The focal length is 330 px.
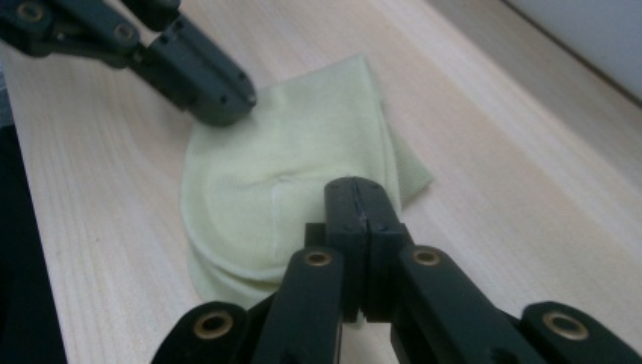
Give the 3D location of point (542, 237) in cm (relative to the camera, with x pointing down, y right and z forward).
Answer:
(2.1, 8.3, 12.3)

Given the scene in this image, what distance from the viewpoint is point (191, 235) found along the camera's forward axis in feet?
0.399

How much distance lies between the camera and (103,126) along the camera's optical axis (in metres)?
0.158

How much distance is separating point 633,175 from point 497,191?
0.177 feet

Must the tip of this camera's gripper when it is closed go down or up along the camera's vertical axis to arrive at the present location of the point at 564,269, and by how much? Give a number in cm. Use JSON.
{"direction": "down", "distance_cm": 2.5}

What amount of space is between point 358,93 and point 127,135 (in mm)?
109

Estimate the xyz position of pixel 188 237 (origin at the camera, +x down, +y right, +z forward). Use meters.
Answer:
(0.021, -0.050, 0.125)

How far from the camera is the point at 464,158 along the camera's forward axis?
5.44 inches

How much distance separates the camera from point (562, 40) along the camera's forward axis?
0.152m

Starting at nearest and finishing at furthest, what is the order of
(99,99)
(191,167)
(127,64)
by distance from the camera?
(127,64) < (191,167) < (99,99)

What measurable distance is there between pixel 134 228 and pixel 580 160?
186 millimetres

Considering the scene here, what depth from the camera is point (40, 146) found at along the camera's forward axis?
156 millimetres

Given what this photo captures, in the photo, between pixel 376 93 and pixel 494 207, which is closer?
pixel 494 207

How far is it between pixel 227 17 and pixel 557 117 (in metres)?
0.173

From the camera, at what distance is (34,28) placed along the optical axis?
9.4 centimetres

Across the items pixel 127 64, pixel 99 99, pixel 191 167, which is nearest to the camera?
pixel 127 64

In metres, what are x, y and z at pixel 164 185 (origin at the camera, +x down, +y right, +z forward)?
(0.002, -0.068, 0.143)

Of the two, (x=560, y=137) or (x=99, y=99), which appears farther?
(x=99, y=99)

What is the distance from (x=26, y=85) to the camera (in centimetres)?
17.2

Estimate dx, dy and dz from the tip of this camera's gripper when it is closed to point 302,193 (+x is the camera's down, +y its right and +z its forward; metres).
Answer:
(-0.002, -0.016, 0.010)

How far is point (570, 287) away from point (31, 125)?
0.802 feet

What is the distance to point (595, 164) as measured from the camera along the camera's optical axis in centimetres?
13.3

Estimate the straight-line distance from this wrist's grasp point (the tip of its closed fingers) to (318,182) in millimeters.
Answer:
17

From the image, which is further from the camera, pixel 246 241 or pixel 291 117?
pixel 291 117

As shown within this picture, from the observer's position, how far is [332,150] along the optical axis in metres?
0.134

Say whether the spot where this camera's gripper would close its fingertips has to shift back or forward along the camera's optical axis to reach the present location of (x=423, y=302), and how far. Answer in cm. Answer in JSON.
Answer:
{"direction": "back", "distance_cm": 5.5}
